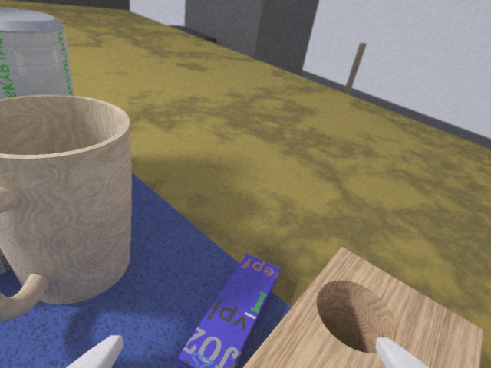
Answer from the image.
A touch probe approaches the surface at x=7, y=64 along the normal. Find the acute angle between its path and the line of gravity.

90 deg

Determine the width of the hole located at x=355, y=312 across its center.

3.9 centimetres

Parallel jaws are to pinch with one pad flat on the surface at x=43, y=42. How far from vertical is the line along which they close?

90 deg

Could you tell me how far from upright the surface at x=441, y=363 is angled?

90 deg

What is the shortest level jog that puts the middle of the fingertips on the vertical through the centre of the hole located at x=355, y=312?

6.2 centimetres

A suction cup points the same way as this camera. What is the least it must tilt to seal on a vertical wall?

33 deg

